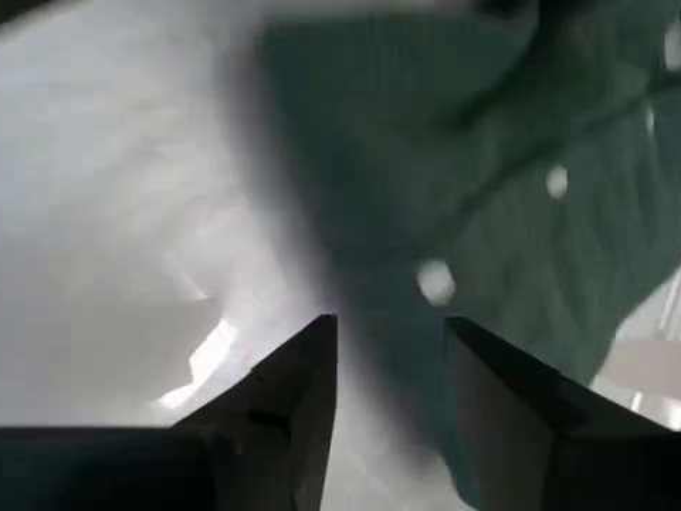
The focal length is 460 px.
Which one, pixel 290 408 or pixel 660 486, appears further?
pixel 290 408

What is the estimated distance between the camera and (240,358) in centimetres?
15.0

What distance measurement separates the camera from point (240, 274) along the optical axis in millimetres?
151

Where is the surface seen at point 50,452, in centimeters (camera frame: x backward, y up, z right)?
(-3.4, -1.5, -2.1)

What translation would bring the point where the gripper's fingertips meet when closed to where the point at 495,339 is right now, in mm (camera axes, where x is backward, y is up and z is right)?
(19, 2, 19)

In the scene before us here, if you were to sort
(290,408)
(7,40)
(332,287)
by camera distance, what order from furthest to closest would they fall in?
(332,287) > (7,40) > (290,408)

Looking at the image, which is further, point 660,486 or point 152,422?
point 152,422

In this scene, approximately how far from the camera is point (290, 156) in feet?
0.544

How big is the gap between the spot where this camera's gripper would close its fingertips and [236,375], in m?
0.063

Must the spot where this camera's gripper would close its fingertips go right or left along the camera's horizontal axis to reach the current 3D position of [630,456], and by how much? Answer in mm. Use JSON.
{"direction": "right", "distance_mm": 20}

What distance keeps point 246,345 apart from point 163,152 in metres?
0.066

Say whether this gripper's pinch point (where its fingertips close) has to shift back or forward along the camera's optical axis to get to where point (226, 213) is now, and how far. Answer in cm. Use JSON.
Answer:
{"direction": "forward", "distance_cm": 4.0}

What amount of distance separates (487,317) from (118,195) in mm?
148

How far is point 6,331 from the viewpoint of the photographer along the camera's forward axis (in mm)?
112

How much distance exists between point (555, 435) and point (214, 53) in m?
0.143

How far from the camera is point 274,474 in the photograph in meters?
0.061

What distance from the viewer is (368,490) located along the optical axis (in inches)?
7.19

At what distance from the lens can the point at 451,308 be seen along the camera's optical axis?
0.618 feet

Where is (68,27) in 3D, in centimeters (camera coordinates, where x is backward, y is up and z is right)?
(-12.3, 6.1, -7.3)

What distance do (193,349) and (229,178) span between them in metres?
0.056

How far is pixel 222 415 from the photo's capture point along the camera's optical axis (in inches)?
2.39

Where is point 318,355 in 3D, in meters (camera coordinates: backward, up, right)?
(-0.087, -0.019, -0.004)

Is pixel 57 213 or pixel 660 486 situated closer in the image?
pixel 660 486

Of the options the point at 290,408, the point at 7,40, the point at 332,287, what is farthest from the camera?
the point at 332,287

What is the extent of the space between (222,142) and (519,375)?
116 millimetres

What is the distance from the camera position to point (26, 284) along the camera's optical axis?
0.376 feet

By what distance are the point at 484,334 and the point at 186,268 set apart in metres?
0.091
